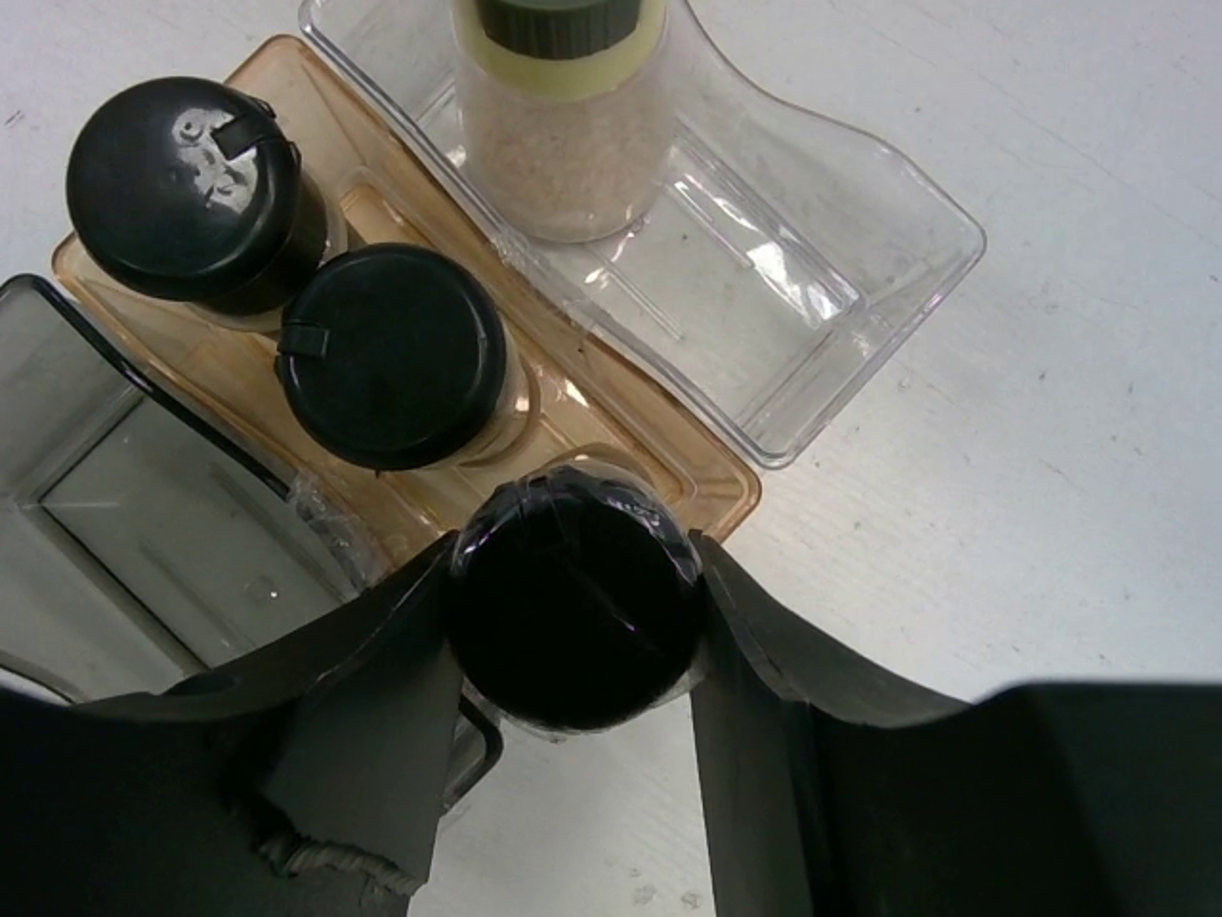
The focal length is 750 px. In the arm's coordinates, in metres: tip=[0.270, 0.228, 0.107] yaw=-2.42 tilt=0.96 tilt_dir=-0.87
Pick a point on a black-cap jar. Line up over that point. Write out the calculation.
Black-cap jar: pixel (571, 597)
Spot straight below the gripper: (579, 553)
Offset right in the image ≈ 0.000 m
Offset up in the image ≈ -0.006 m
Image right, in the arm's axes = (cos(yaw), sin(yaw)) = (cos(-2.42), sin(-2.42)) = (-0.751, -0.661)
Image up, in the arm's axes = (-sin(yaw), cos(yaw)) = (0.661, -0.751)
Move = offset right · image right + offset up · image up = 0.000 · (-0.751, -0.661) + (-0.006) · (0.661, -0.751) = (-0.004, 0.005) m
Goal = tip + move = (0.270, 0.228) + (-0.004, 0.005) = (0.266, 0.233) m
Length of the move = √((-0.004)² + 0.005²) = 0.006 m
Lined up before the move (within 0.02 m)? 0.006 < 0.02, so yes
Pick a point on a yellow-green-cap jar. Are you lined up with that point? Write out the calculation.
Yellow-green-cap jar: pixel (560, 96)
Spot straight below the gripper: (579, 553)
Offset right in the image ≈ -0.005 m
Offset up in the image ≈ 0.097 m
Image right, in the arm's axes = (cos(yaw), sin(yaw)) = (cos(-2.42), sin(-2.42)) = (-0.751, -0.661)
Image up, in the arm's axes = (-sin(yaw), cos(yaw)) = (0.661, -0.751)
Move = offset right · image right + offset up · image up = -0.005 · (-0.751, -0.661) + 0.097 · (0.661, -0.751) = (0.068, -0.070) m
Goal = tip + move = (0.270, 0.228) + (0.068, -0.070) = (0.338, 0.158) m
Length of the move = √(0.068² + (-0.070)²) = 0.098 m
Lined up (within 0.02 m)? 0.098 ≥ 0.02, so no
